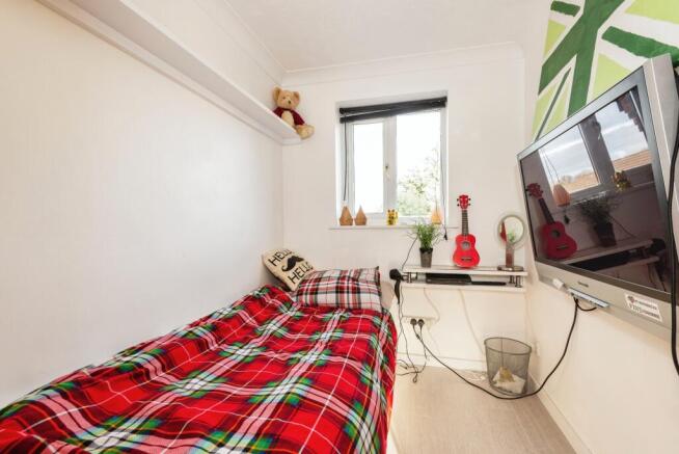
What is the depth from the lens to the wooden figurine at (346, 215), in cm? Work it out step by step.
Edges: (345, 205), (345, 226)
Actual span across the view ≈ 17.6 cm
Span in the image = 226 - 205 = 21 px
Focal length ≈ 300 px
Distance from the camera = focal length · actual span / span in the image = 300 · 17.6 / 21 = 251.4 cm
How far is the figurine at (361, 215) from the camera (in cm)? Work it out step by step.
Edges: (361, 206), (360, 225)
Actual span across the view ≈ 15.7 cm
Span in the image = √((361 - 360)² + (225 - 206)²) = 19 px
Distance from the camera = focal length · actual span / span in the image = 300 · 15.7 / 19 = 247.9 cm
